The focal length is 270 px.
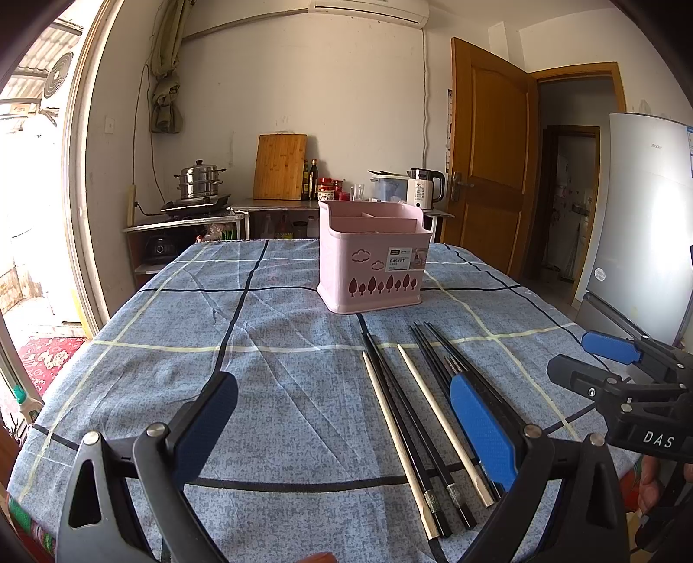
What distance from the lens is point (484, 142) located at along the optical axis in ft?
4.118

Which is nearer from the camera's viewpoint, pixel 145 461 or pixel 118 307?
pixel 145 461

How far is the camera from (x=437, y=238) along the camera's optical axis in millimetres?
1528

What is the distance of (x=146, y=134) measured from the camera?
1.022m

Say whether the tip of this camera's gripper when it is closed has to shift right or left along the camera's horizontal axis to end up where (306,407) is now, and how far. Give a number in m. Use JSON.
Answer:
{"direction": "left", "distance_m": 0.029}

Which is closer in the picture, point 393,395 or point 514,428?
point 514,428

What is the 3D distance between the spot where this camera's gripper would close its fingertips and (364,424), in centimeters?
9.0

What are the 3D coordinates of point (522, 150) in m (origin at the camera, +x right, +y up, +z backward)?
(1.218, 0.995, -1.290)

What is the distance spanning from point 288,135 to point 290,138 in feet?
0.094

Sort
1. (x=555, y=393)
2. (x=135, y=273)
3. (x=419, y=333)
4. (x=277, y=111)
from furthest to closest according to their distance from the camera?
(x=277, y=111), (x=135, y=273), (x=419, y=333), (x=555, y=393)

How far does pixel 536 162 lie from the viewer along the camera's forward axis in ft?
4.367

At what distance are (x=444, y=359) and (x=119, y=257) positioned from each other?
151.6cm

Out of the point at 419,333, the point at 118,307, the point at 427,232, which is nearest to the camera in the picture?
the point at 419,333

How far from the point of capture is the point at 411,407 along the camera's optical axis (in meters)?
0.207

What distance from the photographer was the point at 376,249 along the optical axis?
0.330 m

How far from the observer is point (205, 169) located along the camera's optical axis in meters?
1.175

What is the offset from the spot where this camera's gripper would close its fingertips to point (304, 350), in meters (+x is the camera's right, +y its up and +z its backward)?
(-0.039, -0.020, -0.145)

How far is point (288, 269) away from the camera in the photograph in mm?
468

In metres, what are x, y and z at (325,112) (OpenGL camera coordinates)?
(-0.105, 1.177, -1.393)

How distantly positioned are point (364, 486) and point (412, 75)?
2082 mm

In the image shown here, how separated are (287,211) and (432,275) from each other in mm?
1251

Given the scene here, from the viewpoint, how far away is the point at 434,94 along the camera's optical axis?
138.7 centimetres

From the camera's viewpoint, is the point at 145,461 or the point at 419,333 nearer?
the point at 145,461

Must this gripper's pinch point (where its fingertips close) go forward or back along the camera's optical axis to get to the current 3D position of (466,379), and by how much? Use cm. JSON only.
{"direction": "back", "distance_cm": 3.5}

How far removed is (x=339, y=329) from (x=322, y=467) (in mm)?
175

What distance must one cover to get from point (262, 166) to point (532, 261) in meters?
3.075

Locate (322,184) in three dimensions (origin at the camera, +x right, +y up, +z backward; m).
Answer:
(-0.125, 0.697, -1.530)
